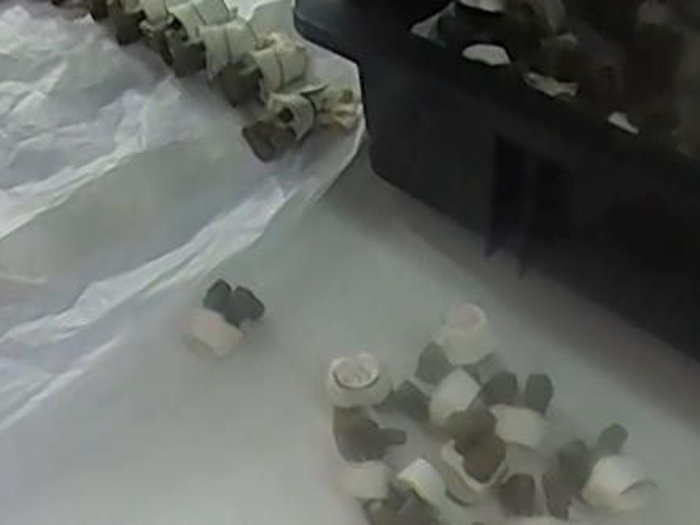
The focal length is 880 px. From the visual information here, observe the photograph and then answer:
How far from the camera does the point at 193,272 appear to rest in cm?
35.1

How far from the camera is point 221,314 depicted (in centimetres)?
34.5

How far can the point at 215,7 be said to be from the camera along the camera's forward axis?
42.3 centimetres

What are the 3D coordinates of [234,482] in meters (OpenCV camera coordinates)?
(-0.041, 0.078, 0.315)

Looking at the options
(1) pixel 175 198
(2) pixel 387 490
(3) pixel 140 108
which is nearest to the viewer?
(2) pixel 387 490

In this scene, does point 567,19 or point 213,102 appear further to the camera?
point 213,102

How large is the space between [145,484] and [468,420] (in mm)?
118

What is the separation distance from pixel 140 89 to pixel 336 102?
0.09 meters

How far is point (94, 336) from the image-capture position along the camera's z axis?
341mm

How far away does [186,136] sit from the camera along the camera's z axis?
0.40m

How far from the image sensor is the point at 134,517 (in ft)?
1.03

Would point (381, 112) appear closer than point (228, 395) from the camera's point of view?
No

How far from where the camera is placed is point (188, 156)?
0.38m

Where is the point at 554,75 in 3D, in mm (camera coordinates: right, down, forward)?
(78, -71, 334)

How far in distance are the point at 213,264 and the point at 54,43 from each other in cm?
15.1

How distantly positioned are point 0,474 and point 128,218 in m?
0.11

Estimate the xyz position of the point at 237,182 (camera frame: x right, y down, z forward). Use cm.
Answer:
(-4.8, -3.4, 37.9)

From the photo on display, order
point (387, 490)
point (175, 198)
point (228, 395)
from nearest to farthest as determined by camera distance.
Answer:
point (387, 490), point (228, 395), point (175, 198)

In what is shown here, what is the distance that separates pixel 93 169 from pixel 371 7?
137mm

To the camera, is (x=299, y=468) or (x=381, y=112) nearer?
(x=299, y=468)

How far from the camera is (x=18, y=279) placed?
1.138 ft

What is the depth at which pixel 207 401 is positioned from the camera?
0.33m

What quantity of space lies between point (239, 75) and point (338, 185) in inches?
2.70
